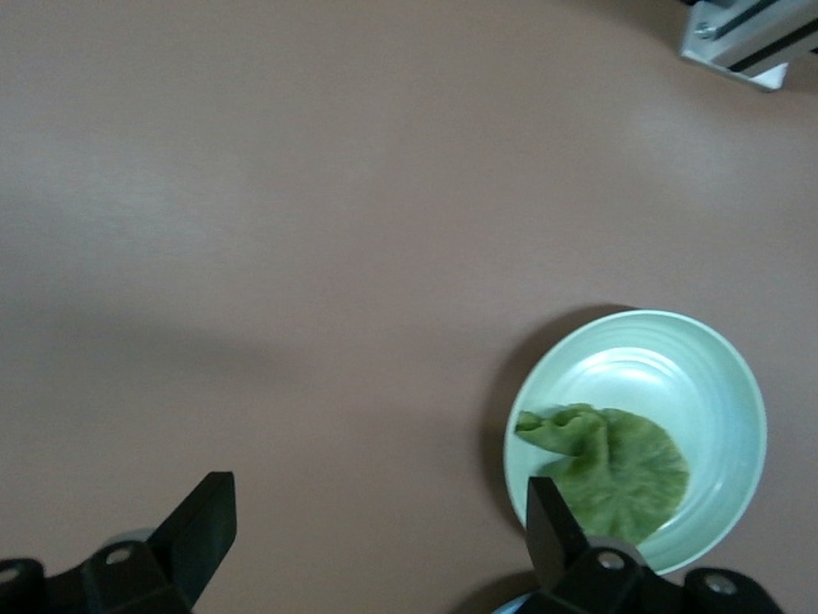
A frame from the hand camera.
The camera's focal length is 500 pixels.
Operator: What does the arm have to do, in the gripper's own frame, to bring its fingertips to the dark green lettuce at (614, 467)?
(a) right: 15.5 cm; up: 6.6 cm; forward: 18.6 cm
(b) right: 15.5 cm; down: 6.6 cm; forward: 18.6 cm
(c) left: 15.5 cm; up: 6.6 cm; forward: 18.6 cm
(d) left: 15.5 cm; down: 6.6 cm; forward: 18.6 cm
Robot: (b) right: 15.5 cm; down: 6.6 cm; forward: 18.6 cm
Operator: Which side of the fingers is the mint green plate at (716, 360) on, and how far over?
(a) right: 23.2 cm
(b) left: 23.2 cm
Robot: (a) right: 23.2 cm
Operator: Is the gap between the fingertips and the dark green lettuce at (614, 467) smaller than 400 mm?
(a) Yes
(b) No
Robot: (a) Yes
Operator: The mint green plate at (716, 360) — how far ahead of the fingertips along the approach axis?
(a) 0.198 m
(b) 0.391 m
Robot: (a) 0.198 m
